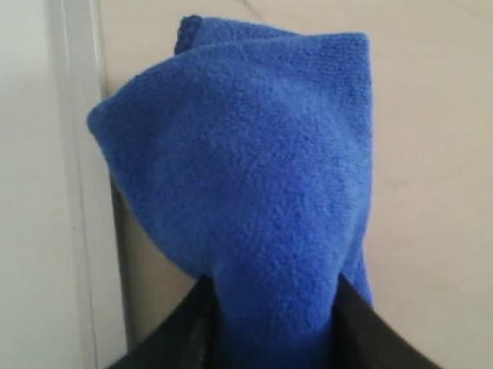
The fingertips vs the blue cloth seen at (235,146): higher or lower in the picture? lower
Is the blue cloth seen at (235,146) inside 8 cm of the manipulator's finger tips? yes
